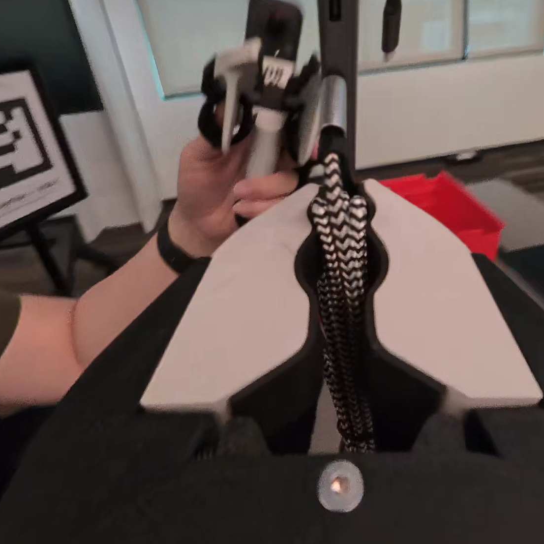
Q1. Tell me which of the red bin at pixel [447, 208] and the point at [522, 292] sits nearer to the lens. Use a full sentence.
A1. Of the red bin at pixel [447, 208] and the point at [522, 292], nearest the camera position is the point at [522, 292].

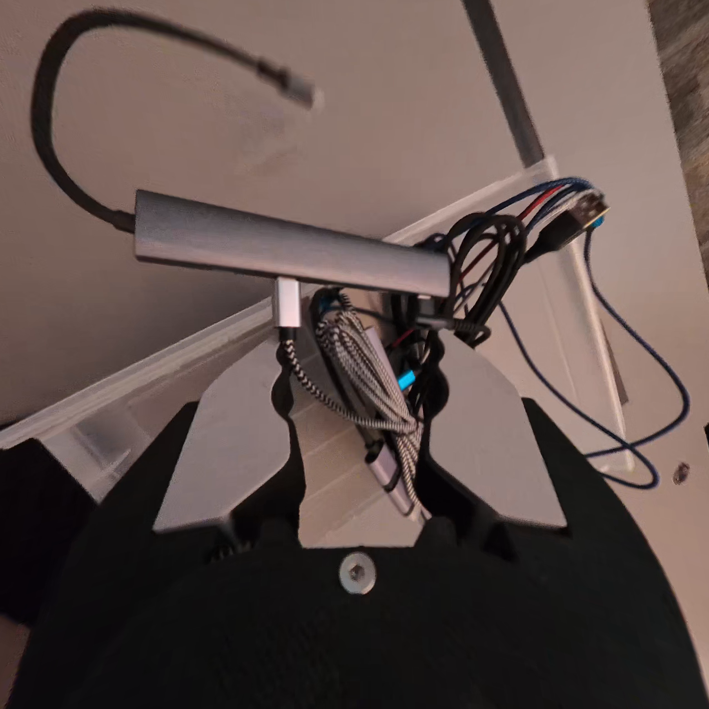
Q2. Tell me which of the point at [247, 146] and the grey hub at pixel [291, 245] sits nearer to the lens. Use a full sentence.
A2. Of the point at [247, 146] and the grey hub at pixel [291, 245], nearest the camera position is the grey hub at pixel [291, 245].

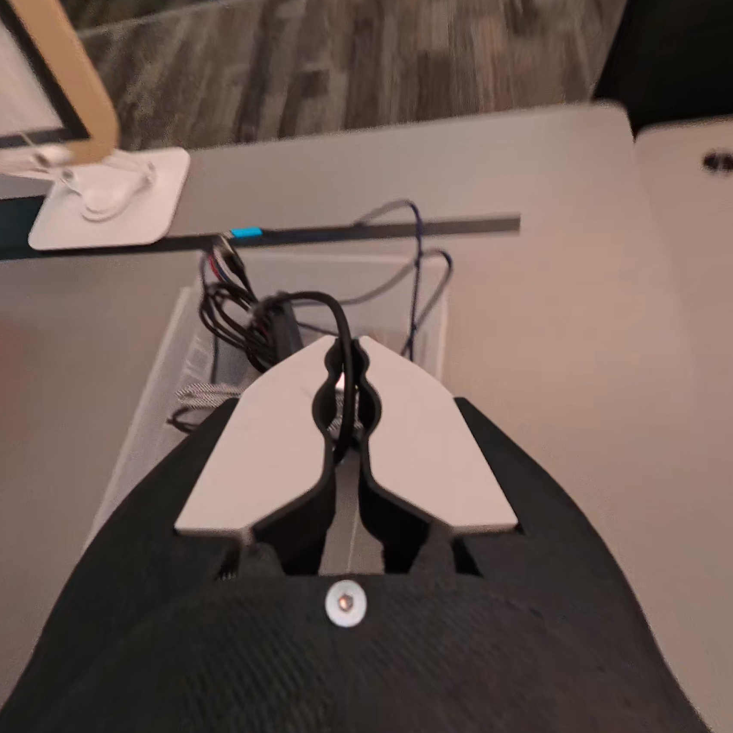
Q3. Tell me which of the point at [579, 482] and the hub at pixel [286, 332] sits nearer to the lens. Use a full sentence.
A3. Of the point at [579, 482] and the hub at pixel [286, 332], nearest the camera position is the hub at pixel [286, 332].

